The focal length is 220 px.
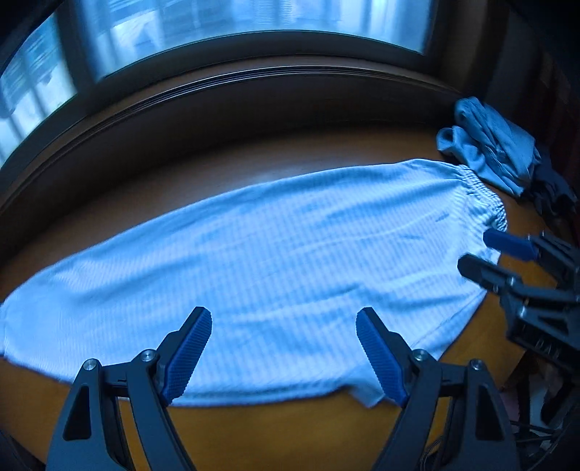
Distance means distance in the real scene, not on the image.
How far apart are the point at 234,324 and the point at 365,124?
0.436 metres

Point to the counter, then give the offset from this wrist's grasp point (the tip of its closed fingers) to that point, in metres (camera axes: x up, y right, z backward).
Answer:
(290, 435), offset (-0.140, 0.003, -0.017)

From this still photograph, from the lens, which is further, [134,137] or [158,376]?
[134,137]

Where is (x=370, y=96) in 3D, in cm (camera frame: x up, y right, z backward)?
(29.8, 17.1, -35.9)

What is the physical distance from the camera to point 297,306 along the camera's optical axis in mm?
210

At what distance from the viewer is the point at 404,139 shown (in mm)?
377

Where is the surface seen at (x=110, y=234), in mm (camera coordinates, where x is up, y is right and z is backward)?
(14, -263, -258)

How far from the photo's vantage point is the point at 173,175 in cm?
31.3

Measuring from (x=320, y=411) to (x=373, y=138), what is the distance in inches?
16.97

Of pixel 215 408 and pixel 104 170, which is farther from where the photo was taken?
pixel 104 170

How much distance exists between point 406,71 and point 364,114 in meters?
0.192

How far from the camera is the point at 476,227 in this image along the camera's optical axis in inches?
8.87

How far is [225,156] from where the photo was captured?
33.2 cm

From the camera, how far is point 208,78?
10.34 inches

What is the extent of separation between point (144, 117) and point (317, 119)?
0.314 m

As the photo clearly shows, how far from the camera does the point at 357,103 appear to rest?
0.369 m

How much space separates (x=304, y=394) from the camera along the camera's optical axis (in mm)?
166

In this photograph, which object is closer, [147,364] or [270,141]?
[147,364]
